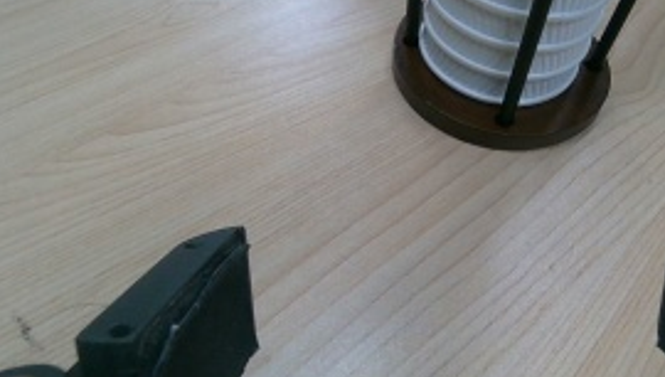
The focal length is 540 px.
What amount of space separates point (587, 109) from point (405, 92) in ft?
0.280

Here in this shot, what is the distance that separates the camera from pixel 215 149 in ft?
0.782

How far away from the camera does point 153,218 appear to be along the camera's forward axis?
0.715 ft

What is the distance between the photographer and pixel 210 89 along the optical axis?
10.24 inches

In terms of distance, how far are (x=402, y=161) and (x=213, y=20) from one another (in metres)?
0.130

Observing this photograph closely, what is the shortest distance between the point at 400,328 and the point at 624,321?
8.5 cm

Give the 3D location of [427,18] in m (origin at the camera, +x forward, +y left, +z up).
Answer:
(0.244, -0.043, 0.077)

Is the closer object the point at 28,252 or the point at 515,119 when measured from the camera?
the point at 28,252

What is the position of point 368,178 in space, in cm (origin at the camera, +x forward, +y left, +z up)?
(22.8, -1.6, 0.4)

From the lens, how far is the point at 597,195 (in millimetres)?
221

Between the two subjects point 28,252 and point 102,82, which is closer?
point 28,252

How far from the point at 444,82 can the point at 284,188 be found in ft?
0.292

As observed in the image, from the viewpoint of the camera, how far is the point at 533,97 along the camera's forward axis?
0.766 feet

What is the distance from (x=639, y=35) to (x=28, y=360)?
32.4cm

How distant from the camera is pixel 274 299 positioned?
0.196m

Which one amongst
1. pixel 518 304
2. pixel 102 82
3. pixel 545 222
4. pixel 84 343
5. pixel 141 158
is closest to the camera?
pixel 84 343

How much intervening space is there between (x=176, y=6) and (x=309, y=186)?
0.449 ft

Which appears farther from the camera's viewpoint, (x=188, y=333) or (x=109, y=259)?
(x=109, y=259)

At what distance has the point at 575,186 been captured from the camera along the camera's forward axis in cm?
22.4

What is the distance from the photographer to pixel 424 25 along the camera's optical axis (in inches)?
9.73

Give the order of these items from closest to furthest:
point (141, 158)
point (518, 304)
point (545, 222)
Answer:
point (518, 304), point (545, 222), point (141, 158)

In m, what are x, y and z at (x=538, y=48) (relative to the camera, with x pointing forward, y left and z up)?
(0.210, -0.082, 0.056)

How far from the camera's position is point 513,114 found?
0.227 meters
